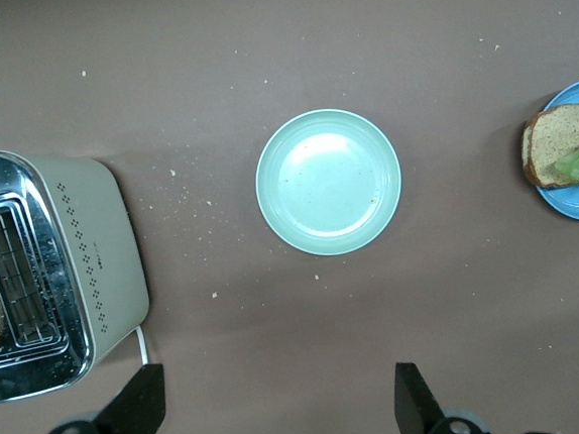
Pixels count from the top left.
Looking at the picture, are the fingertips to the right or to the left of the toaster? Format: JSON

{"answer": "right"}

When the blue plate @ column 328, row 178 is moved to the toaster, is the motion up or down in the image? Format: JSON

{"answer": "down"}

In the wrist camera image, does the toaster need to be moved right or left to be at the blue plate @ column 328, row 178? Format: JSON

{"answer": "right"}

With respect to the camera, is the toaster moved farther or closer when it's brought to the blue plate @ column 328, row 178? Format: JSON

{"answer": "farther"}

